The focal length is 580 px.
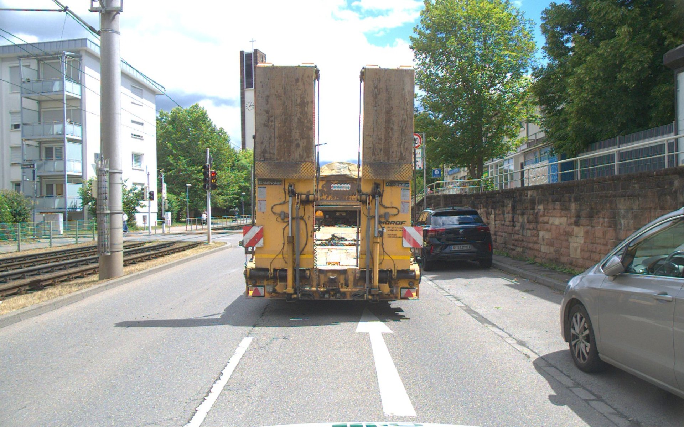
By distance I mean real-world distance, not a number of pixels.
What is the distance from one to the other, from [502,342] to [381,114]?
3363 millimetres

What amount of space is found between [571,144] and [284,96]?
1238 centimetres

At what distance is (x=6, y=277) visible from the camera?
14009 millimetres

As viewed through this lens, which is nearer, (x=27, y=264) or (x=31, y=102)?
(x=27, y=264)

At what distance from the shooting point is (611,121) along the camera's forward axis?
654 inches

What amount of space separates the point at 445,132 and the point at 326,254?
17.9m

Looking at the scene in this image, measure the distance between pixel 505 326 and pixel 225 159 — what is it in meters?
62.0

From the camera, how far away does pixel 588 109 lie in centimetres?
1576

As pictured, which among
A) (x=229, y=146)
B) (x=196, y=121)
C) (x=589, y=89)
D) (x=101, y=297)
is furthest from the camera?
(x=229, y=146)

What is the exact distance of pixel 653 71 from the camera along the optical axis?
1634 cm

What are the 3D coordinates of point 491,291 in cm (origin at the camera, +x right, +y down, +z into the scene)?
(269, 146, 1079)

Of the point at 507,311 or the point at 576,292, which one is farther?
the point at 507,311

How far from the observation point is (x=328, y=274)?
8477mm

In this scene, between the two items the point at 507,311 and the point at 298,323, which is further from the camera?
the point at 507,311

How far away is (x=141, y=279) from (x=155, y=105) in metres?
45.4

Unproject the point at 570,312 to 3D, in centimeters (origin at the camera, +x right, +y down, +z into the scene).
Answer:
(230, 101, 594)

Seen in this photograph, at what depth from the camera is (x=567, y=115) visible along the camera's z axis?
1776cm

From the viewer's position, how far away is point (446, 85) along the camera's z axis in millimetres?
29203

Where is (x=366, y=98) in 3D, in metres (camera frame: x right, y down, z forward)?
(0.26, -1.51, 8.14)

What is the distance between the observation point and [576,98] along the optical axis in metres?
15.5

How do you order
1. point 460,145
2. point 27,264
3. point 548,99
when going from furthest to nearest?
point 460,145 → point 548,99 → point 27,264

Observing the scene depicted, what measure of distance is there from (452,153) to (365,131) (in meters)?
18.2

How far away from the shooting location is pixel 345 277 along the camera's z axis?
8.49 m
